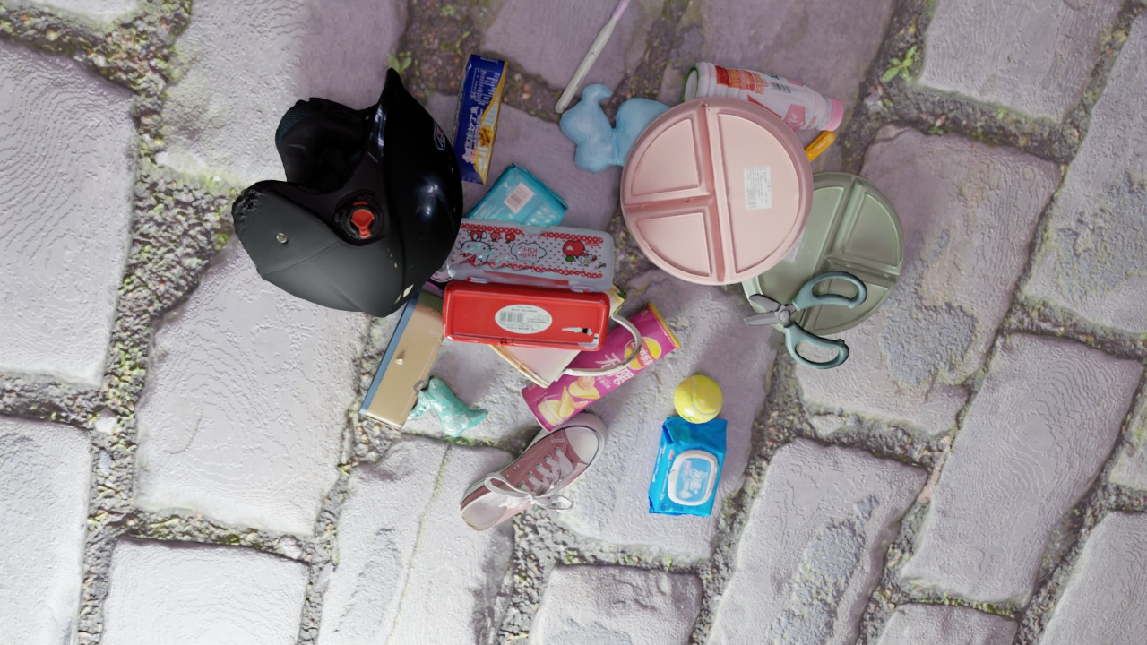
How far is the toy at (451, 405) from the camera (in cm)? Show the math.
Edges: (419, 392), (472, 428)
True size across the view ≈ 8.7 cm
Apparent size = √((472 − 419)² + (428 − 392)²) = 64 px
Focal length ≈ 820 px
Depth = focal length × true size / apparent size = 820 × 8.7 / 64 = 111.5 cm
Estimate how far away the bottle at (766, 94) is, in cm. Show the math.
Edges: (686, 76), (843, 119)
True size across the view ≈ 19.9 cm
Apparent size = √((843 − 686)² + (119 − 76)²) = 163 px
Depth = focal length × true size / apparent size = 820 × 19.9 / 163 = 100.1 cm
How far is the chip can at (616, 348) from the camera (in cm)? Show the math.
Edges: (532, 413), (666, 323)
True size across the view ≈ 21.4 cm
Apparent size = √((666 − 532)² + (413 − 323)²) = 161 px
Depth = focal length × true size / apparent size = 820 × 21.4 / 161 = 109.0 cm
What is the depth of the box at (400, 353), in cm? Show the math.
Edges: (437, 295), (380, 422)
True size across the view ≈ 17.7 cm
Apparent size = √((437 − 380)² + (422 − 295)²) = 139 px
Depth = focal length × true size / apparent size = 820 × 17.7 / 139 = 104.4 cm
